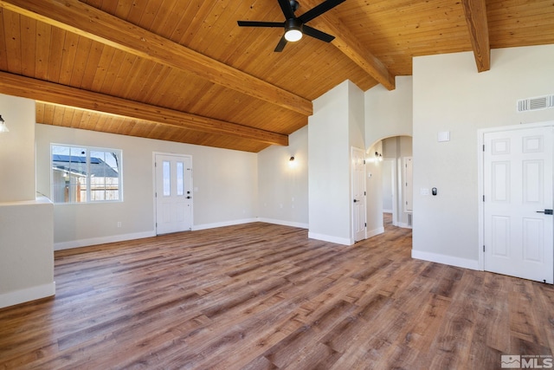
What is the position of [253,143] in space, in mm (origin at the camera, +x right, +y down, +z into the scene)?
(-772, -1347, 7777)

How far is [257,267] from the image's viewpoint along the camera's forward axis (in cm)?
385

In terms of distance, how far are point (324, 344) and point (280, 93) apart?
452cm

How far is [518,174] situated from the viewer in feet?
11.1

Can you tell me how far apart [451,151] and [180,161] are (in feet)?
20.7

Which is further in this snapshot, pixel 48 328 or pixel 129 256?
pixel 129 256

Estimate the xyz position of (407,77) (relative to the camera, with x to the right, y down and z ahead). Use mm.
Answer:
(2751, -2266, 5066)

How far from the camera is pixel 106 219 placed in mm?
5559

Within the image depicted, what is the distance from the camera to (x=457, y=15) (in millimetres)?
3098

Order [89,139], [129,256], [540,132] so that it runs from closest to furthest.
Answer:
[540,132]
[129,256]
[89,139]

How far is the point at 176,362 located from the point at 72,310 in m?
1.63

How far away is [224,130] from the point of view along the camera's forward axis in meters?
6.02

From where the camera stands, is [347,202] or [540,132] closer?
[540,132]

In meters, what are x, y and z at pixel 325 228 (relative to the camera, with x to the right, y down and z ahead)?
(1.15, 1.02, 5.63)

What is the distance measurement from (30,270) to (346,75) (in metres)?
5.92

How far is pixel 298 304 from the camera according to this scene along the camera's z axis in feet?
8.71

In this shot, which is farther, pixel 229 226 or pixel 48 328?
pixel 229 226

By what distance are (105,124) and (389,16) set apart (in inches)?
226

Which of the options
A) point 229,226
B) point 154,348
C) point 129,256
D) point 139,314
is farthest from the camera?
point 229,226

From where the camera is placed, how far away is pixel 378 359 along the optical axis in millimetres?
1827

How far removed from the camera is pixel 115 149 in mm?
5738

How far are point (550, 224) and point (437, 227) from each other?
1.29m

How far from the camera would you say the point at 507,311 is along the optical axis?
248 cm
